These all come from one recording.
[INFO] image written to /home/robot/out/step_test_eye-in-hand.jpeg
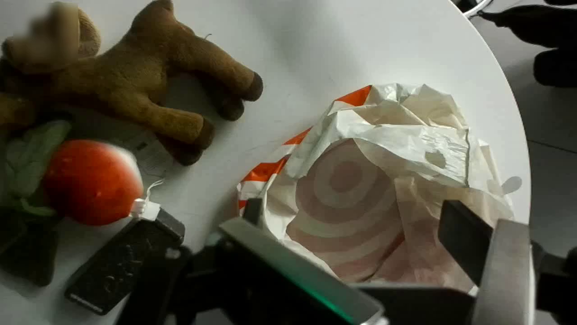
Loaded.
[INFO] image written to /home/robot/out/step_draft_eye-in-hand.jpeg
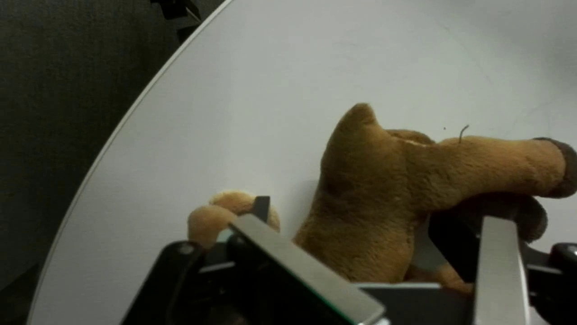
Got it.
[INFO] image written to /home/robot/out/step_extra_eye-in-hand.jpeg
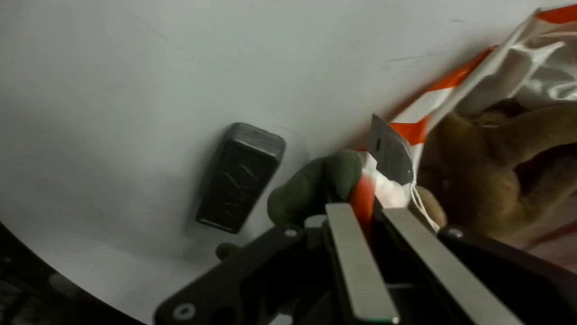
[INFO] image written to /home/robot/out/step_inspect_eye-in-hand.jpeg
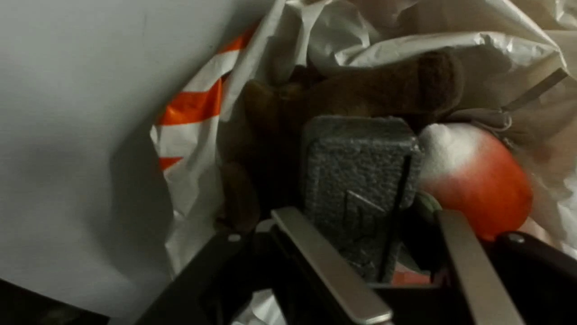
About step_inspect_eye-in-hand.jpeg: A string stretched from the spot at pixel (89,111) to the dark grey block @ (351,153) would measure 9 in.
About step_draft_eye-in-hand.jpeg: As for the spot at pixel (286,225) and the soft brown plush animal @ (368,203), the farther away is the spot at pixel (286,225).
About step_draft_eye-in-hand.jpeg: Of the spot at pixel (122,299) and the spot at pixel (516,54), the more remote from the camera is the spot at pixel (122,299).
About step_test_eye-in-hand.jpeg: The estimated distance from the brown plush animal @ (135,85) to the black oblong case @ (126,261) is 7 in.
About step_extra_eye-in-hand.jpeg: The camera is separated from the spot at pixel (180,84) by 11 in.
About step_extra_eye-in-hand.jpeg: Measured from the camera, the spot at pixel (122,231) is 17 in away.
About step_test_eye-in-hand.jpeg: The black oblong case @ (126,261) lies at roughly 14 in from the camera.
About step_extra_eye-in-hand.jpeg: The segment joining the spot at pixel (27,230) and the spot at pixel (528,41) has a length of 23 in.
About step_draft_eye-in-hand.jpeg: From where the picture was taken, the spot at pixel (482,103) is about 7 in away.
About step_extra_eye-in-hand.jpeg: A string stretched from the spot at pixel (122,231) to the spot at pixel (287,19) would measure 14 in.
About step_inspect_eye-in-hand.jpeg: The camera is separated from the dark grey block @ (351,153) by 5 in.
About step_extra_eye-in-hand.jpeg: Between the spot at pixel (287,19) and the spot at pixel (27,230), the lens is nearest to the spot at pixel (287,19).
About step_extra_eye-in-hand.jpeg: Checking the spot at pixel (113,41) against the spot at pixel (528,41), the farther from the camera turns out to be the spot at pixel (113,41).
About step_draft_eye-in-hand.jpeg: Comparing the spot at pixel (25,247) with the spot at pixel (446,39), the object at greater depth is the spot at pixel (25,247).
